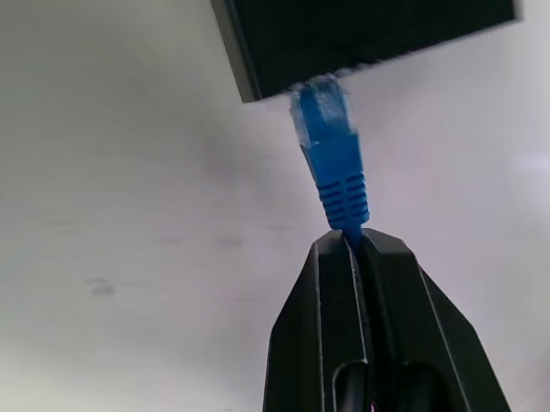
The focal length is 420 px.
Operator: Range to the small black box located at 365,18? Report lengths in cm.
Robot: 7.1
Operator: Range to point 319,74? Report lengths in cm.
Robot: 7.4
Operator: Range to point 338,33? Report lengths in cm.
Robot: 7.2
Operator: Range to point 296,109? Report lengths in cm.
Robot: 8.2
